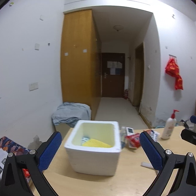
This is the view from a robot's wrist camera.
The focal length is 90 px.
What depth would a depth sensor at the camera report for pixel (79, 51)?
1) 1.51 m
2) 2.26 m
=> 1)
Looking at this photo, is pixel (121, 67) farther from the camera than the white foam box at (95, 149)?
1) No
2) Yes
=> 2)
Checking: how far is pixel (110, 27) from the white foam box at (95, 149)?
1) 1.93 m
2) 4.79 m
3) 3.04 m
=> 3)
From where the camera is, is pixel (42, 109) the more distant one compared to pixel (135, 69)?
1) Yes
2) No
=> 2)
